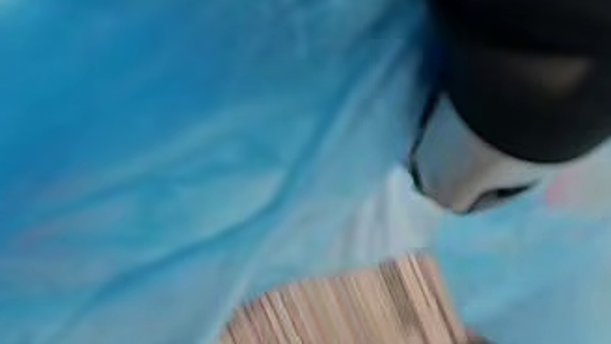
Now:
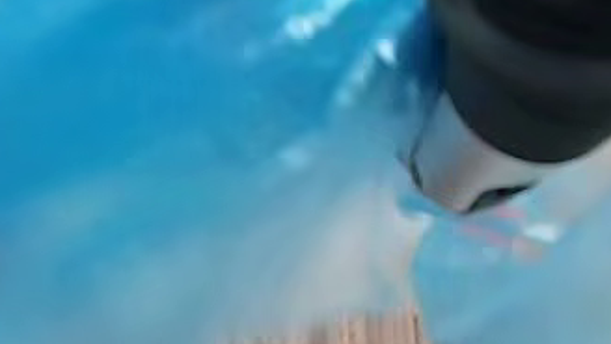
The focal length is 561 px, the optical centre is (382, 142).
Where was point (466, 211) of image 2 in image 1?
on the gripper
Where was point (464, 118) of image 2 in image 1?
on the gripper
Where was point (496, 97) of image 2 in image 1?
on the gripper
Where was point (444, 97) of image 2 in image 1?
on the gripper
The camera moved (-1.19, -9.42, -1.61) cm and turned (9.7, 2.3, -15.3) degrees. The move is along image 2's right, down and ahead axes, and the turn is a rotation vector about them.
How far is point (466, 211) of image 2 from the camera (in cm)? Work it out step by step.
Match in image 1: it moves with the camera, so can't triangulate
Estimated depth ≈ 14.6 cm
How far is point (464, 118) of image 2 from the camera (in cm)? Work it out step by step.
Match in image 1: it moves with the camera, so can't triangulate
Estimated depth ≈ 8.6 cm
